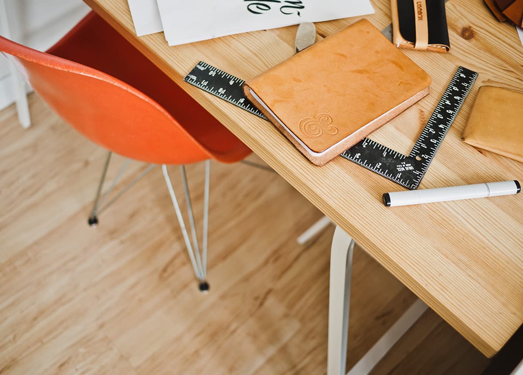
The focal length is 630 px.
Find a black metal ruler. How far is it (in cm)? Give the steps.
Location: (366, 147)
Endpoints: (186, 80), (441, 141)
Span in the image = sqrt((441 - 186)^2 + (141 - 80)^2) = 262 px
Physical span ≈ 32.3 cm
Depth = focal length * physical span / span in the image = 630 * 32.3 / 262 = 77.7 cm
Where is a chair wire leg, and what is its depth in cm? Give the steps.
Location: (205, 218)
Endpoints: (207, 160), (207, 288)
Span in the image = 288 - 160 = 128 px
Physical span ≈ 23.9 cm
Depth = focal length * physical span / span in the image = 630 * 23.9 / 128 = 117.6 cm
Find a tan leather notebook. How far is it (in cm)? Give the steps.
Location: (339, 90)
Endpoints: (265, 113), (416, 65)
Span in the image = sqrt((416 - 265)^2 + (113 - 65)^2) = 158 px
Physical span ≈ 19.2 cm
Depth = focal length * physical span / span in the image = 630 * 19.2 / 158 = 76.6 cm
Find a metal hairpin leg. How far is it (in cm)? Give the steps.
Location: (194, 246)
Endpoints: (183, 166), (203, 291)
Span in the image = sqrt((203 - 183)^2 + (291 - 166)^2) = 127 px
Physical span ≈ 24.0 cm
Depth = focal length * physical span / span in the image = 630 * 24.0 / 127 = 119.1 cm
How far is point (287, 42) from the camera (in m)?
0.834
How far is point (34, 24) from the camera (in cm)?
135.9
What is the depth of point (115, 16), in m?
0.845
